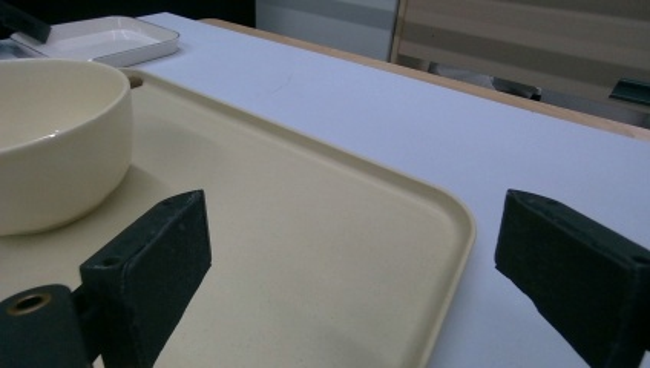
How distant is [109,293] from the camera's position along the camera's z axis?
59 mm

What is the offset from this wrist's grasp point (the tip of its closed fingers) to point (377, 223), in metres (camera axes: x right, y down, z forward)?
(0.024, 0.018, 0.094)

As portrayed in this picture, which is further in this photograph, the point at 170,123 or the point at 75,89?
the point at 170,123

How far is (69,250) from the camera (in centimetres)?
17.8

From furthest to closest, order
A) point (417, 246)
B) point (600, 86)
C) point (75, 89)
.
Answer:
1. point (600, 86)
2. point (75, 89)
3. point (417, 246)

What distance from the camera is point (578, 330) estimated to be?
7.2cm

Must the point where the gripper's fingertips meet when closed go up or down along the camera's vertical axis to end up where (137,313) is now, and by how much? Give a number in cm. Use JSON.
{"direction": "down", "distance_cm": 1.7}

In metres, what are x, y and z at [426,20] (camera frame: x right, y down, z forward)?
(0.406, -0.645, 1.314)

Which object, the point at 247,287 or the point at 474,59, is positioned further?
the point at 474,59

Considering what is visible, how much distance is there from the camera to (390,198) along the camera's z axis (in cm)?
22.5

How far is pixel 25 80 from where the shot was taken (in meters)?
0.21

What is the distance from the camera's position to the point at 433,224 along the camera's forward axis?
208 mm

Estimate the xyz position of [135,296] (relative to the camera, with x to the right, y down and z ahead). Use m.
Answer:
(-0.035, 0.021, 0.061)

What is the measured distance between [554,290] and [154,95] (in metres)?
0.35

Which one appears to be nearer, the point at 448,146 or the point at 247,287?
the point at 247,287

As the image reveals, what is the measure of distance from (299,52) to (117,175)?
336 mm

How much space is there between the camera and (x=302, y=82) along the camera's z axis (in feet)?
1.25

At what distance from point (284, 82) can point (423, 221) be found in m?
0.24

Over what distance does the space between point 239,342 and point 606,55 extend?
142.4 centimetres

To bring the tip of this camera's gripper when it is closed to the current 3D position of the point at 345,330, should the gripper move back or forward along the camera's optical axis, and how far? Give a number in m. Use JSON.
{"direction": "forward", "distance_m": 0.039}

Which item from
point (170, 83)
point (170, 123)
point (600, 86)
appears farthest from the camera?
point (600, 86)

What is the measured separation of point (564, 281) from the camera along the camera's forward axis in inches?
2.95

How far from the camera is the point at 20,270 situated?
0.548 ft

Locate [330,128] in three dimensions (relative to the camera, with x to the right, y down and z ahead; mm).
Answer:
(5, -50, 302)

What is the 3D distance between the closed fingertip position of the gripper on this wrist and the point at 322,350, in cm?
7.4

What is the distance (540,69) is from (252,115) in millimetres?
1298

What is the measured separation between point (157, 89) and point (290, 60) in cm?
17.4
